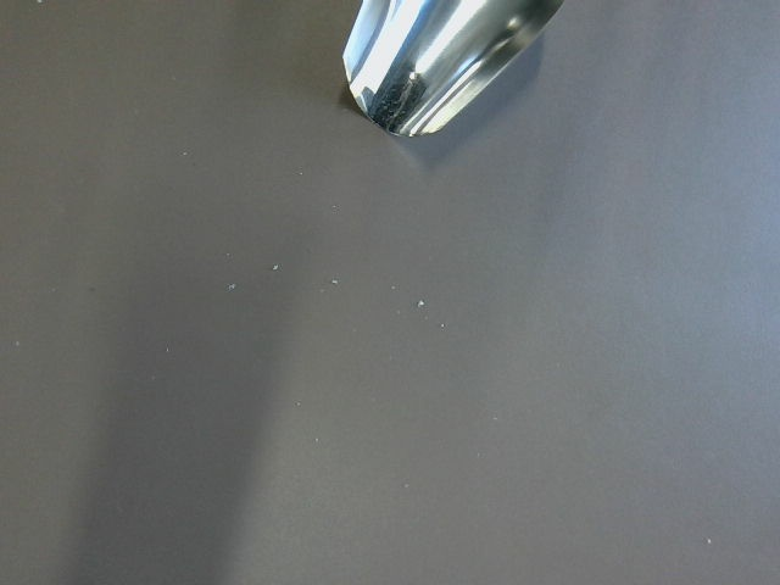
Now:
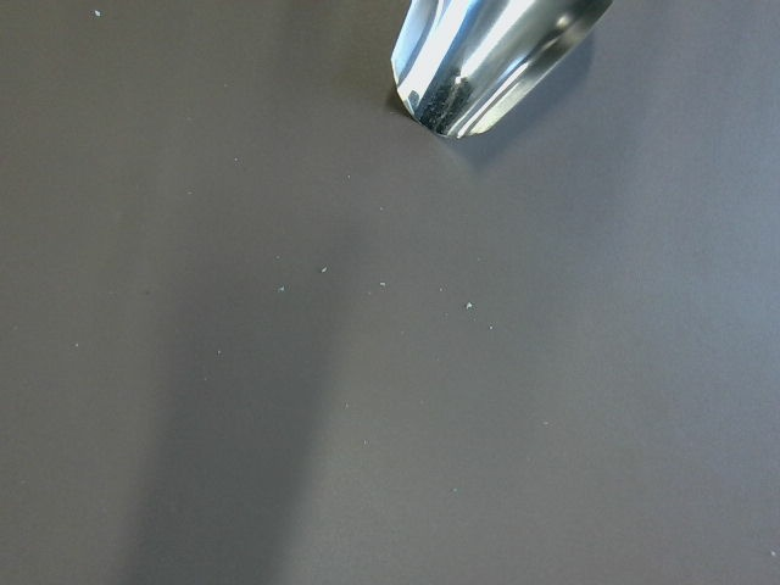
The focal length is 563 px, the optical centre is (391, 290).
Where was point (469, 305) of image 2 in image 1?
[421, 303]
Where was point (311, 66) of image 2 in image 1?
[262, 60]
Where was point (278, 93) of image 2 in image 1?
[228, 86]
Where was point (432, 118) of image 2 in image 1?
[385, 117]
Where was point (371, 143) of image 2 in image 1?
[323, 139]
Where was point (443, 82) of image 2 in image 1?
[395, 80]
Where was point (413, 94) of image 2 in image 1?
[366, 91]
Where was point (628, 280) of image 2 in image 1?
[575, 279]
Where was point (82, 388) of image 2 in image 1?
[22, 388]
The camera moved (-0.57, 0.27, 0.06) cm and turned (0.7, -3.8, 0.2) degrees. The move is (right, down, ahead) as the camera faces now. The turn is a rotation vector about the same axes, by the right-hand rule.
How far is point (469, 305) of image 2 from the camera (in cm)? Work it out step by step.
Match in image 1: (421, 303)
Lens distortion: small
Corrected for the turn = (421, 303) rotated by (-0.7, 3.8, -0.2) degrees = (459, 310)
Parallax in x = 459 − 469 = -10 px
Pixels from centre = 459 − 391 = 68 px
Depth = (focal length × move right − pixels from centre × move ahead) ÷ parallax = (563 × (-0.57) − 68 × 0.06) ÷ (-10) = (-320.91 − 4.08) ÷ (-10) = -324.99 ÷ (-10) = 32.5 cm
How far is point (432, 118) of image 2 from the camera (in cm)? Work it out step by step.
Match in image 1: (385, 117)
Lens distortion: small
Corrected for the turn = (385, 117) rotated by (-0.7, 3.8, -0.2) degrees = (422, 124)
Parallax in x = 422 − 432 = -10 px
Pixels from centre = 422 − 391 = 31 px
Depth = (focal length × move right − pixels from centre × move ahead) ÷ parallax = (563 × (-0.57) − 31 × 0.06) ÷ (-10) = (-320.91 − 1.86) ÷ (-10) = -322.77 ÷ (-10) = 32.3 cm
